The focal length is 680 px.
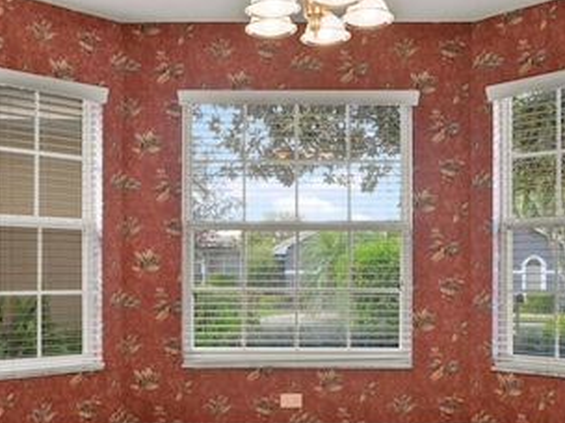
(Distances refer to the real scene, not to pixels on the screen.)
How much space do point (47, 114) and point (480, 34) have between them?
2.64m

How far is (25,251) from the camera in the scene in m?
3.91

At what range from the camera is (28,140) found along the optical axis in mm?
3964

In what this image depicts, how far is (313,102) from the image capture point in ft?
14.1

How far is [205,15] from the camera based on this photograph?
165 inches

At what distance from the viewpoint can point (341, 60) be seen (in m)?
4.31

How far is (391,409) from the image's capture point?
4168mm

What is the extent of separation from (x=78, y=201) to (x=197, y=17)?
4.34ft

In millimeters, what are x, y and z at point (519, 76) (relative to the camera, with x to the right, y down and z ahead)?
(1398, -786, 4079)

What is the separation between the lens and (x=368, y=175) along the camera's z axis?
4.32 meters

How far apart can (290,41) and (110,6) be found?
3.56 feet

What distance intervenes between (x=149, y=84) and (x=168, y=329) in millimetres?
1533

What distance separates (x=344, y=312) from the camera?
4.28 meters

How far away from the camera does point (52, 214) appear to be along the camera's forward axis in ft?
13.2

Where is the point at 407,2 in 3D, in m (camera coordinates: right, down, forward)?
(0.72, -1.19, 4.00)

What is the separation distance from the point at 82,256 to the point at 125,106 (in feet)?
3.19

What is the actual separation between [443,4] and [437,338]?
6.54 ft

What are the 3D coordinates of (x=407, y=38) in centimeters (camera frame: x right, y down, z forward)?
(78, -107, 431)
